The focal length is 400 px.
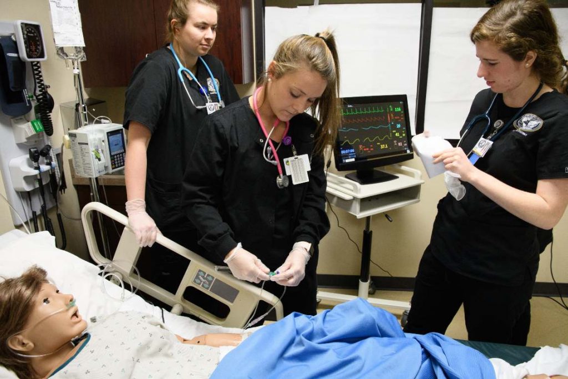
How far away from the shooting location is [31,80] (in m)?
1.84

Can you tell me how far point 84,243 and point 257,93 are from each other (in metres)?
1.73

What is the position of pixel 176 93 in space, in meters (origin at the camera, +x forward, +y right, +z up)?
(1.66, -0.45, 0.40)

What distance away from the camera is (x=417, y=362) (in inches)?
42.5

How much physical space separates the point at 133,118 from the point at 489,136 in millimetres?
1286

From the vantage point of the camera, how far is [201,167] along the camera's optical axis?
1.29 m

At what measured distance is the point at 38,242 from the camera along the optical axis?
5.33 feet

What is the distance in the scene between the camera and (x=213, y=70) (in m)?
1.86

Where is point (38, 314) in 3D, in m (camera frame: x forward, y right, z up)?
(1.20, -0.74, -0.38)

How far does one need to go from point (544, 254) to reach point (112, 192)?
2.77 m

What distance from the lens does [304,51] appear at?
1.17 meters

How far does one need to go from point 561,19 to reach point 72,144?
2.77 meters

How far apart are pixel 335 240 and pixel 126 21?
182 centimetres

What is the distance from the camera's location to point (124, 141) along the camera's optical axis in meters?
2.22

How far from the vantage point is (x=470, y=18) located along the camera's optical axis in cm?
231

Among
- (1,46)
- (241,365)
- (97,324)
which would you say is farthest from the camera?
(1,46)

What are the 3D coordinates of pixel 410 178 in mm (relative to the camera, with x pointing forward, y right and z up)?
(2301, 734, 64)

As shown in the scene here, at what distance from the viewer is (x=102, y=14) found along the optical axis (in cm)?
210

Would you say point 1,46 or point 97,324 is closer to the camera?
point 97,324

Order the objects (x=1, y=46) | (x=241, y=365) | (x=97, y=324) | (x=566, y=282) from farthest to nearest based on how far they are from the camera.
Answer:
(x=566, y=282), (x=1, y=46), (x=97, y=324), (x=241, y=365)

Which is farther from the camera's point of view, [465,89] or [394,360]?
[465,89]

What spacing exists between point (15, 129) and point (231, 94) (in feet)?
3.22

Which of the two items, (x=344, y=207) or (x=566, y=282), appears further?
(x=566, y=282)
